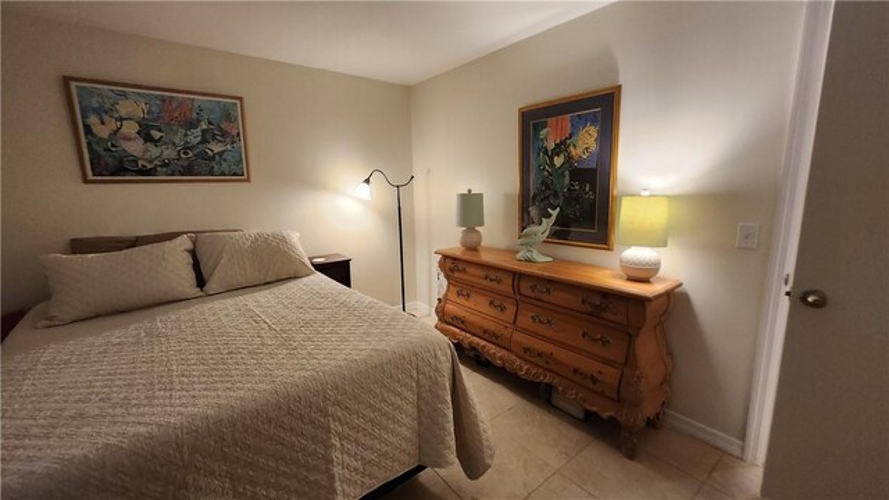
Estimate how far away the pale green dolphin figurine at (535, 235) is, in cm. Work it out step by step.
Edges: (550, 209), (542, 262)
True span ≈ 33.4 cm
Span in pixels = √((550 - 542)² + (262 - 209)²) = 54 px
Focal length ≈ 350 px
Depth = focal length · true span / span in pixels = 350 · 33.4 / 54 = 216.5 cm
